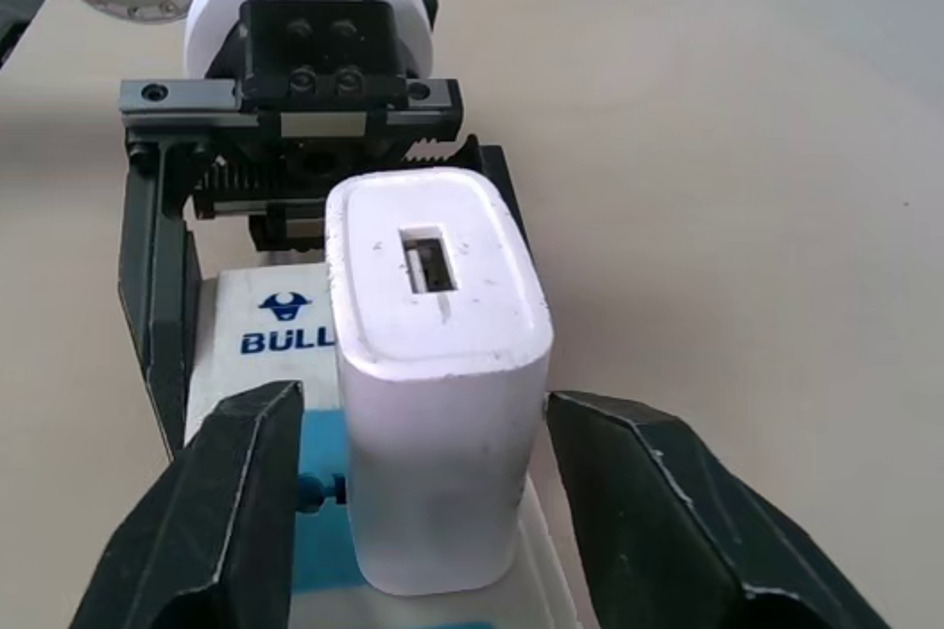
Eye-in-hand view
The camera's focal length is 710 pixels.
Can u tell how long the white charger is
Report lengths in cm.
6.3

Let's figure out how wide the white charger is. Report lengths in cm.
2.5

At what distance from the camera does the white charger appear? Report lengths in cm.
8.2

